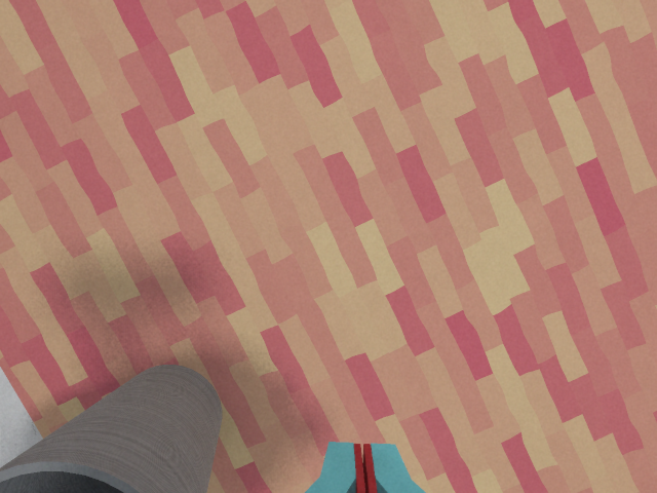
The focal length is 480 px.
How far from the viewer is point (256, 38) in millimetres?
224

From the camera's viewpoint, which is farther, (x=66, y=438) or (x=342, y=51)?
(x=342, y=51)

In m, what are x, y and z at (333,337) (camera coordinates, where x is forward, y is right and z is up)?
(0.243, 0.002, -0.046)

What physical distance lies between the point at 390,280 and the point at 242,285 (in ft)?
0.244

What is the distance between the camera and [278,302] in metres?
0.240

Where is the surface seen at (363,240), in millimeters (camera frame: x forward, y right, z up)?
(236, 18, 3)

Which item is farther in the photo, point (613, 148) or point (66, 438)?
point (613, 148)

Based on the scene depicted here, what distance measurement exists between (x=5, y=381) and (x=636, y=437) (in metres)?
0.332

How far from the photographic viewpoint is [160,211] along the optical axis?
0.767ft

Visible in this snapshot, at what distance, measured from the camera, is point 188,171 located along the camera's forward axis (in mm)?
231

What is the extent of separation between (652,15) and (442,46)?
100mm

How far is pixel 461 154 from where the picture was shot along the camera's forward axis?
0.759 ft

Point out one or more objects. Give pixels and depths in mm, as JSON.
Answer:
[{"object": "cup", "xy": [129, 441], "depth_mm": 159}]

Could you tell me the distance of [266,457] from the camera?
0.251 m

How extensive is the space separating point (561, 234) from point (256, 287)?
6.09 inches

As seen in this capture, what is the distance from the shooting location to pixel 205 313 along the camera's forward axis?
24.0cm

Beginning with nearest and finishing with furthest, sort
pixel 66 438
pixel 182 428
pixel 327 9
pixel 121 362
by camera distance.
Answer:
pixel 66 438 → pixel 182 428 → pixel 327 9 → pixel 121 362

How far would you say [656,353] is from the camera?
245mm
